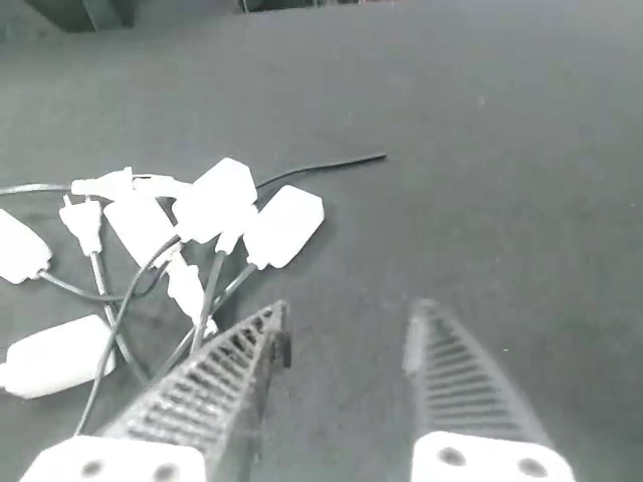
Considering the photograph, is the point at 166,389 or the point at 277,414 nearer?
the point at 166,389

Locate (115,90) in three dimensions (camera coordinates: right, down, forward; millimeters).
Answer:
(-163, -117, 372)

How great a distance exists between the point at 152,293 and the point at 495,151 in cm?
23.3

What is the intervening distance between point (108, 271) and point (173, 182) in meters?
0.070

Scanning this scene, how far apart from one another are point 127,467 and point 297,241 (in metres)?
0.207

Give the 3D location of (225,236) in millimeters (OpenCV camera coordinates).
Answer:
(-54, 1, 274)

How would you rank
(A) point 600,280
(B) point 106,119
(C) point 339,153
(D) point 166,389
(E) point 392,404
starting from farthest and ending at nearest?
1. (B) point 106,119
2. (C) point 339,153
3. (A) point 600,280
4. (E) point 392,404
5. (D) point 166,389

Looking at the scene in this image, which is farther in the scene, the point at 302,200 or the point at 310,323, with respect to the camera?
the point at 302,200

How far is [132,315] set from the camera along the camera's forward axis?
26.3cm

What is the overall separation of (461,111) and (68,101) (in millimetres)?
306

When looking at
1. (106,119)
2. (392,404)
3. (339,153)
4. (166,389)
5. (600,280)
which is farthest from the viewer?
(106,119)

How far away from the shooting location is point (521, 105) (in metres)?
0.315

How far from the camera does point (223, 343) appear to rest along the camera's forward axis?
0.104 metres

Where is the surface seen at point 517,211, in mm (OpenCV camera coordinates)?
(120, -14, 273)

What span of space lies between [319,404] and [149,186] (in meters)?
0.175

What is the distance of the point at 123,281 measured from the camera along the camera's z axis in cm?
27.6

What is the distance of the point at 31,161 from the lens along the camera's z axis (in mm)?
339

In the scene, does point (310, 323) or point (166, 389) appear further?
point (310, 323)

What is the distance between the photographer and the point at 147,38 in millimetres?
404

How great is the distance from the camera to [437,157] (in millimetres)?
300

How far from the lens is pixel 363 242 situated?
0.273m

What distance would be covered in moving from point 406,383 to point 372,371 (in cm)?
1.8

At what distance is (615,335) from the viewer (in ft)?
0.754
